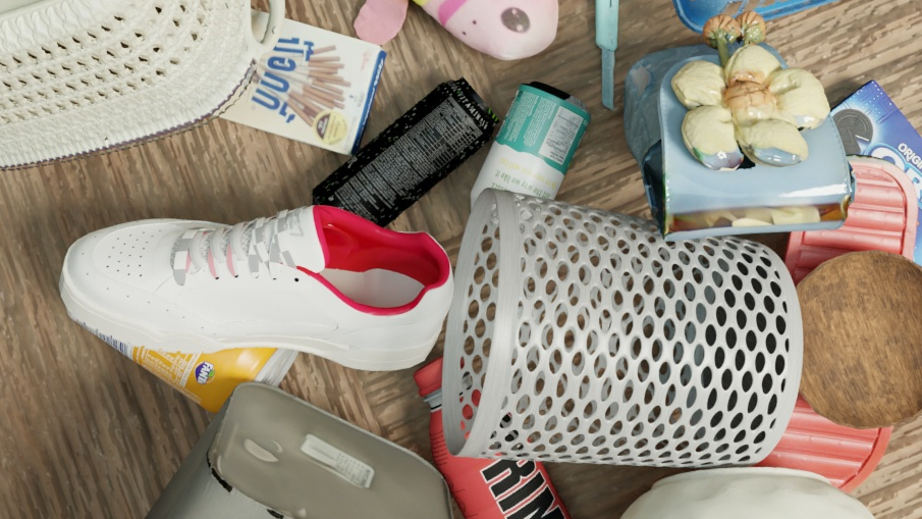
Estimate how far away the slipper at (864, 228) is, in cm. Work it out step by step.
Edge pixels: (873, 157), (830, 483)
Real size parallel to the image plane ≈ 22.0 cm
Apparent size = √((873 - 830)² + (483 - 157)²) = 329 px
Focal length ≈ 930 px
Depth = focal length × real size / apparent size = 930 × 22.0 / 329 = 62.2 cm
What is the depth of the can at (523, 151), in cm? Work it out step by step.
Edge pixels: (527, 83), (472, 202)
Real size parallel to the image plane ≈ 9.1 cm
Apparent size = √((527 - 472)² + (202 - 83)²) = 131 px
Depth = focal length × real size / apparent size = 930 × 9.1 / 131 = 64.6 cm
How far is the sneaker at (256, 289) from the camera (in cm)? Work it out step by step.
Edge pixels: (62, 262), (450, 299)
Real size parallel to the image plane ≈ 24.0 cm
Apparent size = √((450 - 62)² + (299 - 262)²) = 390 px
Depth = focal length × real size / apparent size = 930 × 24.0 / 390 = 57.2 cm
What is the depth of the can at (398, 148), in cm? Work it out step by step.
Edge pixels: (315, 204), (465, 81)
Real size parallel to the image plane ≈ 13.5 cm
Apparent size = √((465 - 315)² + (204 - 81)²) = 194 px
Depth = focal length × real size / apparent size = 930 × 13.5 / 194 = 64.7 cm
